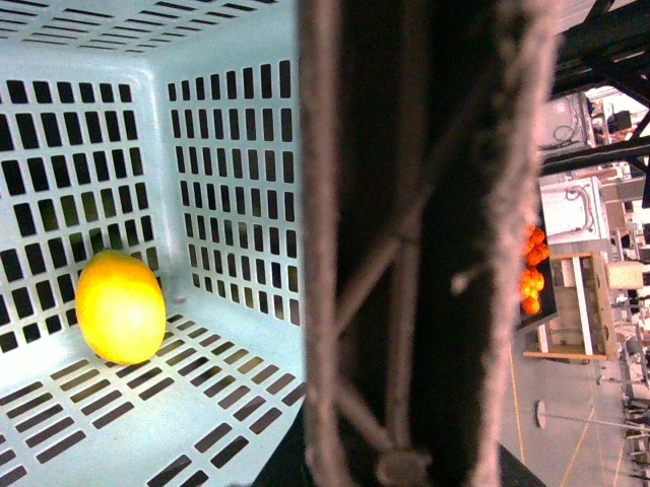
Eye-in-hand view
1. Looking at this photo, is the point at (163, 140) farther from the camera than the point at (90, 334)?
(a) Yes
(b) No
a
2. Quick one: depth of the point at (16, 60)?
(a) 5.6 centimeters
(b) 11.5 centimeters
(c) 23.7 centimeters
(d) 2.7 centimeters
c
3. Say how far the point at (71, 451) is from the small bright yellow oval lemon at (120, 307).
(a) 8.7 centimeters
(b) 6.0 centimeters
a
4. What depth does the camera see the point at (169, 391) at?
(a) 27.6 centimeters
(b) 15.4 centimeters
a
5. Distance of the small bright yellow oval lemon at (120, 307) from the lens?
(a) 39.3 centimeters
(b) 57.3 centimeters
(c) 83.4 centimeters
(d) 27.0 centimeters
d
